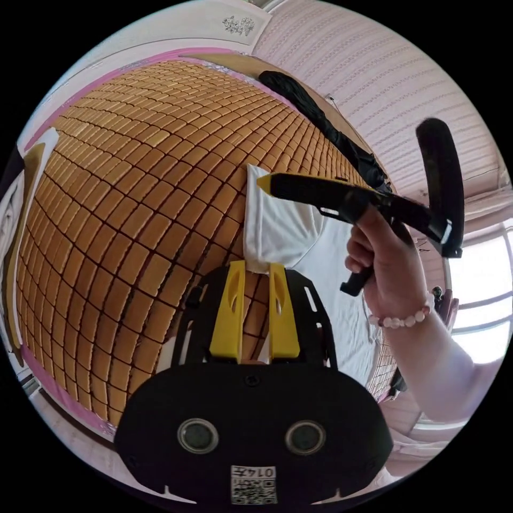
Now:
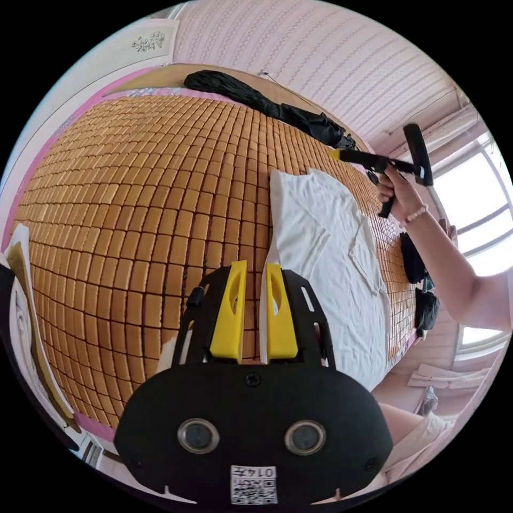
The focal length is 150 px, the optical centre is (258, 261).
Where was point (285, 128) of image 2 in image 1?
[337, 154]
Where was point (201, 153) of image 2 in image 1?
[261, 142]
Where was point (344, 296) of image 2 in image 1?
[347, 333]
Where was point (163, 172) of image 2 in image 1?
[219, 142]
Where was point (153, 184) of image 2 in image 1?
[205, 148]
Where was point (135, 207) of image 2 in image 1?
[179, 160]
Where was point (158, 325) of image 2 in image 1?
[154, 294]
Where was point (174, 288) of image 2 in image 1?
[189, 260]
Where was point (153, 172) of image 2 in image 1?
[209, 138]
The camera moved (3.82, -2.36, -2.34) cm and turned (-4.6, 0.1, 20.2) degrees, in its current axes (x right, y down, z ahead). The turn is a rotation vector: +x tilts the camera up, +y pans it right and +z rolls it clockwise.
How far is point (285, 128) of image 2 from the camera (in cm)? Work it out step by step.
Same point in image 1: (337, 154)
Lens distortion: too large to triangulate
Estimated depth ≈ 44.6 cm
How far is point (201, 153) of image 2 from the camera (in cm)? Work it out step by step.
Same point in image 1: (261, 142)
Lens distortion: too large to triangulate
Estimated depth ≈ 26.1 cm
